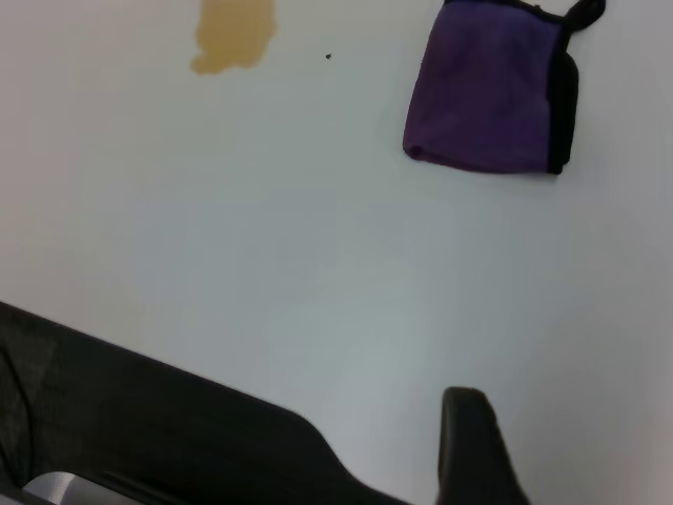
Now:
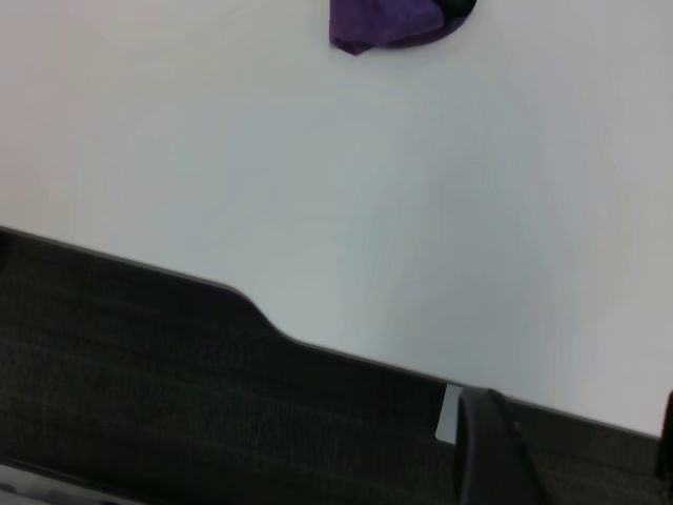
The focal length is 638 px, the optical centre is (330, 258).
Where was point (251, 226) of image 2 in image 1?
[326, 340]
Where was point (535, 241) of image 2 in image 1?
[659, 384]
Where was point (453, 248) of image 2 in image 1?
[557, 385]
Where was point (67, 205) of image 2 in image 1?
[138, 304]
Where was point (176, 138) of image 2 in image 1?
[252, 234]
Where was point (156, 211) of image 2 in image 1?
[227, 316]
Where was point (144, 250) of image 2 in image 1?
[212, 359]
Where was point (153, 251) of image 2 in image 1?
[221, 361]
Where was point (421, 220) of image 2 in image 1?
[520, 347]
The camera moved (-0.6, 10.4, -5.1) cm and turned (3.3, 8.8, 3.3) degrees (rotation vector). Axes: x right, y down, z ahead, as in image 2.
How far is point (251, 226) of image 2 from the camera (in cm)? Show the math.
Match in image 1: (326, 340)
Lens distortion: small
Without the rotation = (326, 340) rotated by (-3.3, -8.8, -3.3) degrees = (233, 382)
Shift in y = 382 - 226 = 156 px
Pixels from centre = 382 - 258 = 124 px
Depth = (focal length * move down - pixels from centre * move ahead) / shift = (638 * 10.4 - 124 * (-5.1)) / 156 = (6635.2 - (-632.4)) / 156 = 7267.6 / 156 = 46.6 cm
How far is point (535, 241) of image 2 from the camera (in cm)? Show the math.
Match in image 1: (659, 384)
Lens distortion: small
Without the rotation = (659, 384) rotated by (-3.3, -8.8, -3.3) degrees = (553, 398)
Shift in y = 398 - 241 = 157 px
Pixels from centre = 398 - 258 = 140 px
Depth = (focal length * move down - pixels from centre * move ahead) / shift = (638 * 10.4 - 140 * (-5.1)) / 157 = (6635.2 - (-714)) / 157 = 7349.2 / 157 = 46.8 cm
